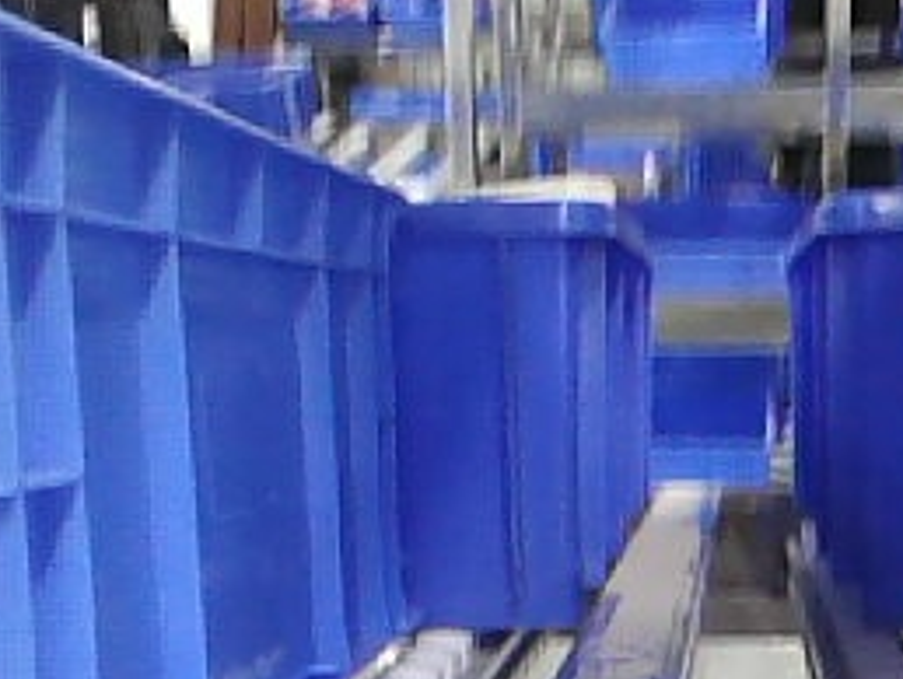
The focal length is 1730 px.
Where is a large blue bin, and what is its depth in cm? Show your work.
Position in the image: (519, 302)
Endpoints: (521, 201), (521, 624)
Span in the image = 624 - 201 = 423 px
Physical span ~ 16.9 cm
Distance from the camera = focal length * physical span / span in the image = 1730 * 16.9 / 423 = 69.1 cm
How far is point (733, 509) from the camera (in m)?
1.105
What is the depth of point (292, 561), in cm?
51.4
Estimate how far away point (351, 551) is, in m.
0.586
